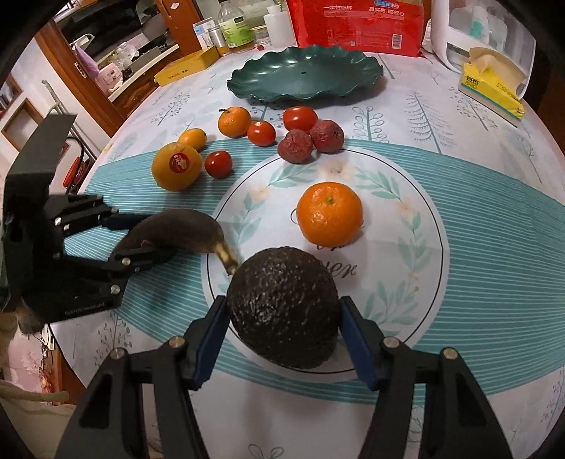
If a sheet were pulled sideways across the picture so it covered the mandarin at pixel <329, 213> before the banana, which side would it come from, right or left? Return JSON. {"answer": "right"}
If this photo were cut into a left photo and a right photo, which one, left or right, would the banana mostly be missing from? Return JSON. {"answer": "right"}
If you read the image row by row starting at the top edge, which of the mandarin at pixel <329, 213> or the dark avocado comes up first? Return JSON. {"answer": "the mandarin"}
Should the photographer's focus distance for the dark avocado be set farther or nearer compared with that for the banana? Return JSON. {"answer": "nearer"}
